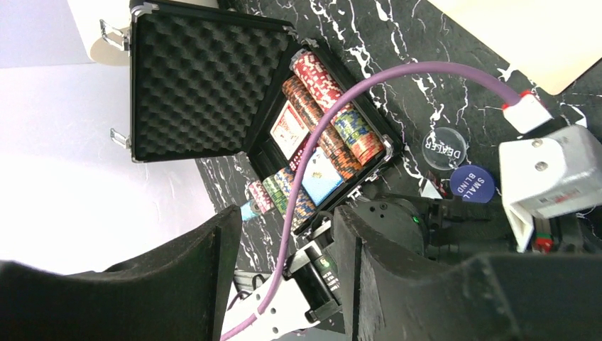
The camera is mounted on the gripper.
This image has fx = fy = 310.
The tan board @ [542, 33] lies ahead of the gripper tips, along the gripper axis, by 7 in.
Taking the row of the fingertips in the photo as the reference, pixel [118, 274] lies below it.
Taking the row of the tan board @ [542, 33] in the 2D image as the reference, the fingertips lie below it.
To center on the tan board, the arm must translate right.
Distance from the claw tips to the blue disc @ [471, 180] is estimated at 11 in.
